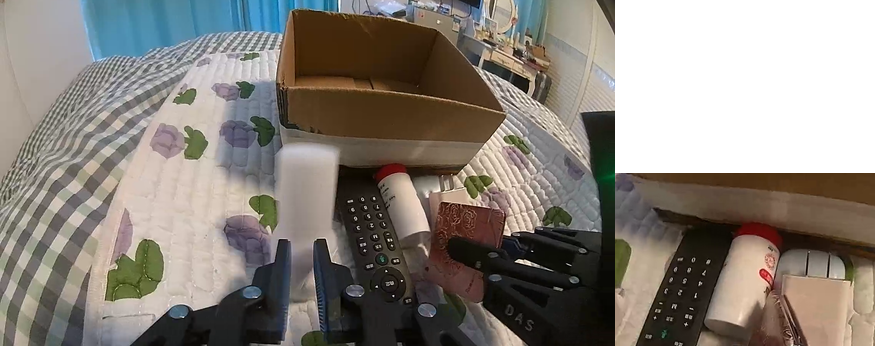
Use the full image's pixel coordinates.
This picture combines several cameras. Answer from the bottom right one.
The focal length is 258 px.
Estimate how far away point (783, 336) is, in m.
0.086
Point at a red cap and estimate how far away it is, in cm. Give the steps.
Pixel: (759, 231)
Edges: (740, 227), (781, 240)
Span in the image = √((781 - 740)² + (240 - 227)²) = 43 px
Real span ≈ 3.0 cm
Distance from the camera = focal length · real span / span in the image = 258 · 3.0 / 43 = 18.0 cm
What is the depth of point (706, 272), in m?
0.173
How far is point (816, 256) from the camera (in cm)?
17.1
